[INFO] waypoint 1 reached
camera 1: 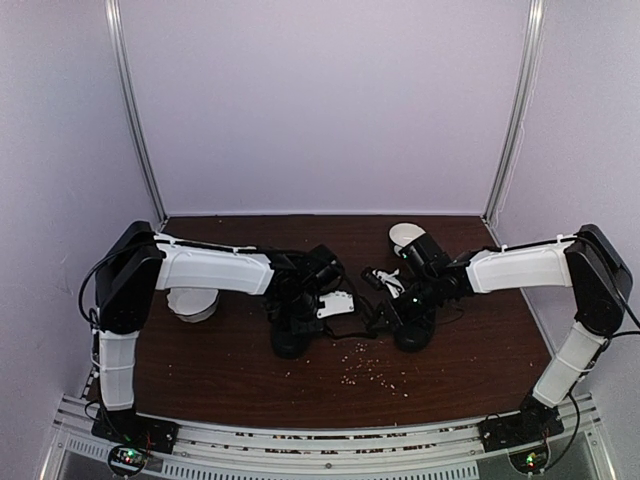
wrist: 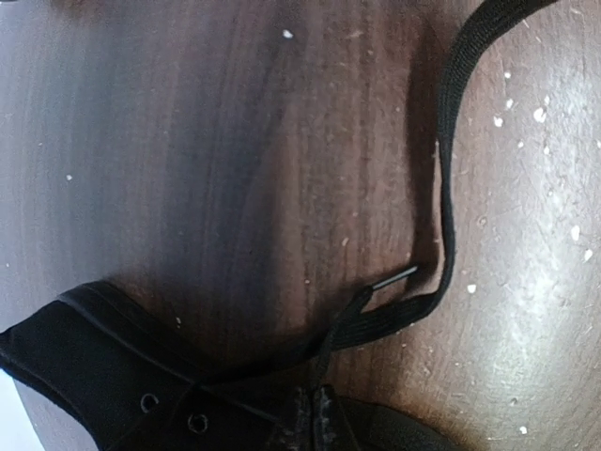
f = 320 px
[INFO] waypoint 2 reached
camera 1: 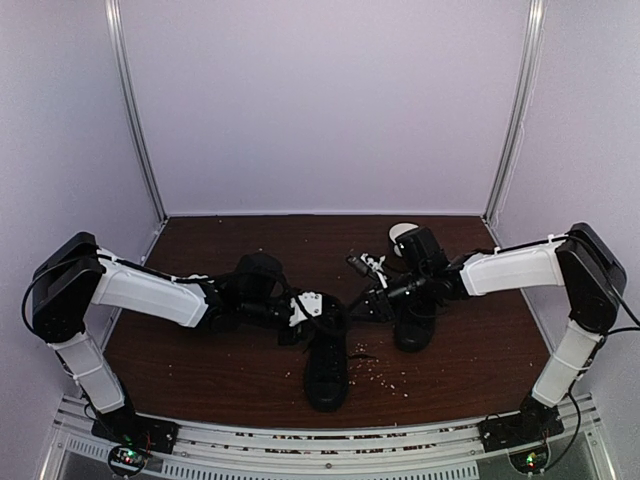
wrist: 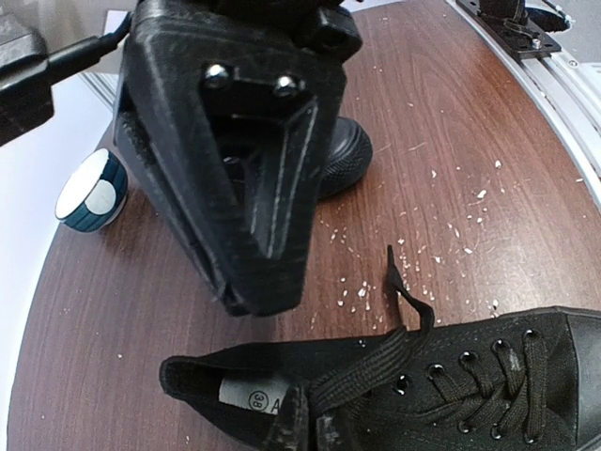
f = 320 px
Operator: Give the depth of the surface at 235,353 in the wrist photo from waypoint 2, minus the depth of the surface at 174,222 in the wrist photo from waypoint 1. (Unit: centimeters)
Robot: 2.9cm
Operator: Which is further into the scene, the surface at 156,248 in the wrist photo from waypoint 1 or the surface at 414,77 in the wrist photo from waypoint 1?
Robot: the surface at 156,248 in the wrist photo from waypoint 1
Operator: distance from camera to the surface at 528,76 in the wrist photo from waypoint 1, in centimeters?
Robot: about 7.6cm
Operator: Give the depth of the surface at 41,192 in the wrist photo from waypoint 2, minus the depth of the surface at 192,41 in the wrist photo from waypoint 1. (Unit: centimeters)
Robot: 32.9cm
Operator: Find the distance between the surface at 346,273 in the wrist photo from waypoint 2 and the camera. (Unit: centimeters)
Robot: about 21.3cm
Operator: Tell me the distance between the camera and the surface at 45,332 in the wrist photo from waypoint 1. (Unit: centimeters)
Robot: about 10.7cm
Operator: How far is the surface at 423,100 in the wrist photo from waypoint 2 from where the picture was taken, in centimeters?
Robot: about 27.3cm
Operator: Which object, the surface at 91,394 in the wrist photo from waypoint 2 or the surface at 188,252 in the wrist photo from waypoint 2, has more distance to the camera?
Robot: the surface at 91,394 in the wrist photo from waypoint 2
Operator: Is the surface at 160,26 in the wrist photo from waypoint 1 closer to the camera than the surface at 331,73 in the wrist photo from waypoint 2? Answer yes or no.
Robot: no
